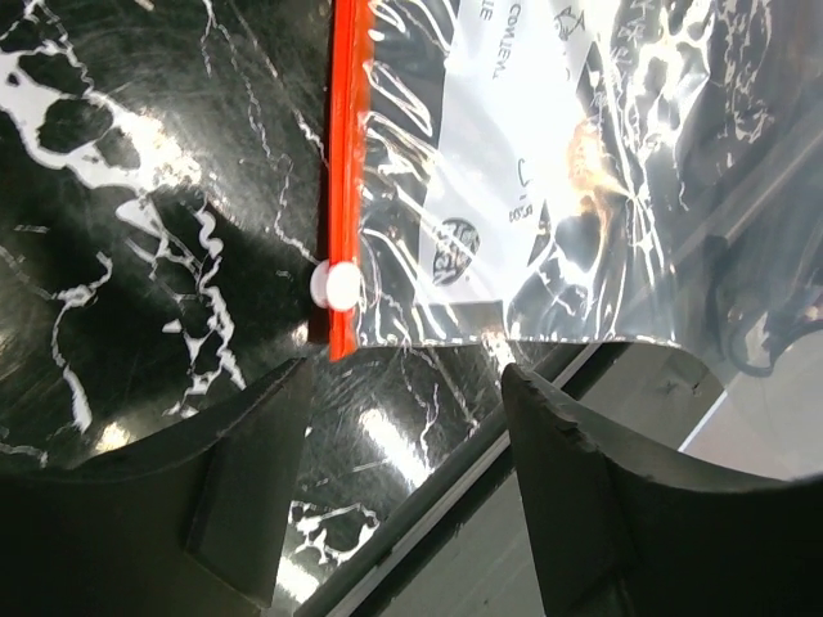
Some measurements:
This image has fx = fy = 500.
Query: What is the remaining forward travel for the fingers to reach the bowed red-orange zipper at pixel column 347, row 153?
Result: 0.060 m
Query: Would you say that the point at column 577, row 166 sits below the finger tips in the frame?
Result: no
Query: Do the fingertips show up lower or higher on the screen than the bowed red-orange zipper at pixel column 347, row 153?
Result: lower
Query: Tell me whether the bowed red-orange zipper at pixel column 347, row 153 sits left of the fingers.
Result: yes
